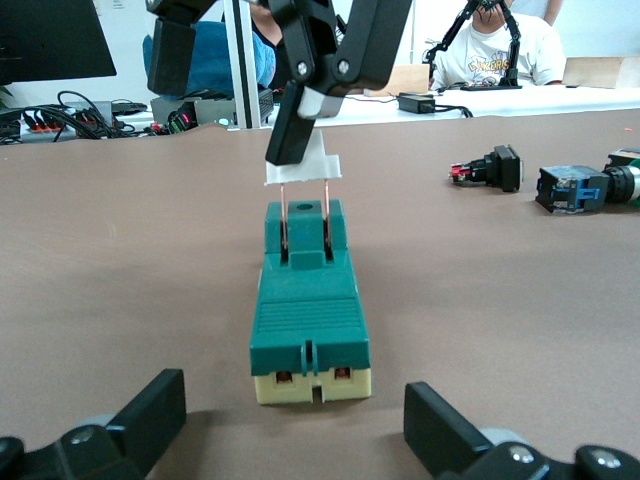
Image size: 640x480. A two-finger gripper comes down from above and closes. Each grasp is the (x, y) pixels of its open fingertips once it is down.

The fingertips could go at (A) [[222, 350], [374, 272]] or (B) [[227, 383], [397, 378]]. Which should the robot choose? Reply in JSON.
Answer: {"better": "A", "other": "off_balance"}

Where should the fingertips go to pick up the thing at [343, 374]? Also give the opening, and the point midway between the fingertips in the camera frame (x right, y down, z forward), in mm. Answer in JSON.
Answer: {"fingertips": [[240, 299], [376, 290]], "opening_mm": 65, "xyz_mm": [-7, 24, 185]}

